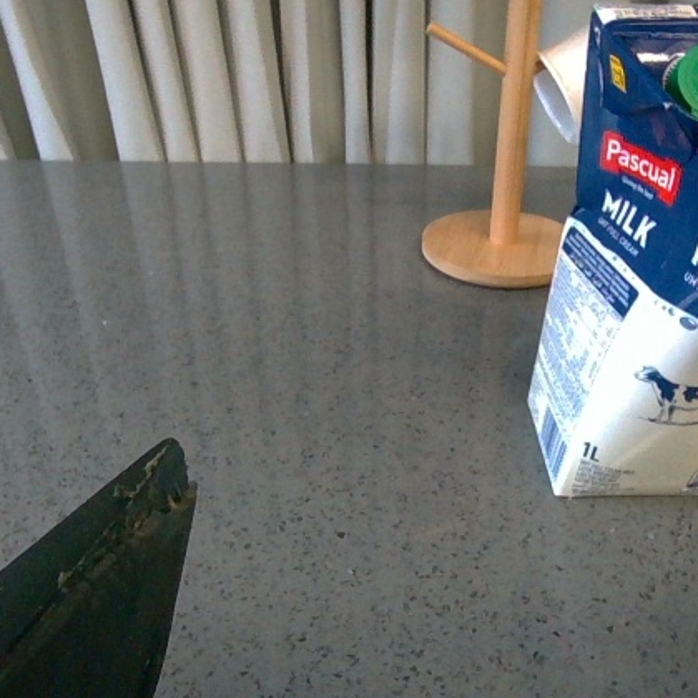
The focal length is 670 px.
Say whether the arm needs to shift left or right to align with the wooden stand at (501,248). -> right
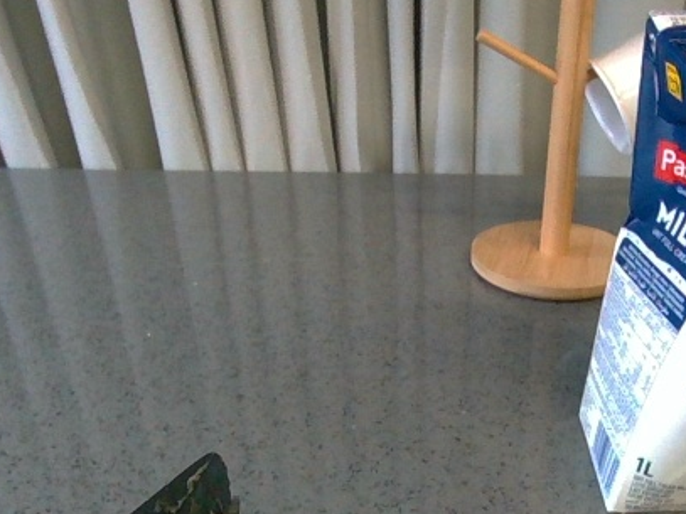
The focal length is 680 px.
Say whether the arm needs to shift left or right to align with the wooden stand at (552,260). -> right
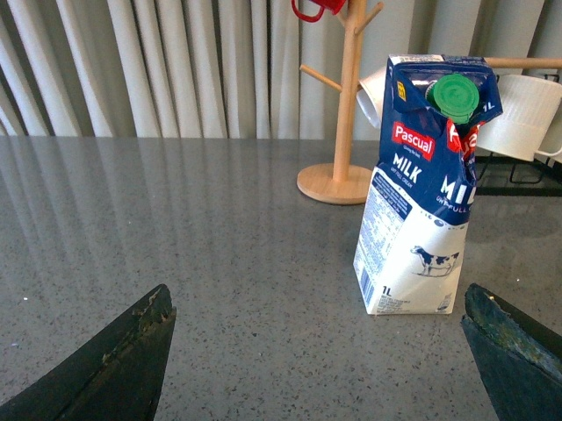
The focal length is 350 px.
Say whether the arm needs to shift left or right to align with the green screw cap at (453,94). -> right
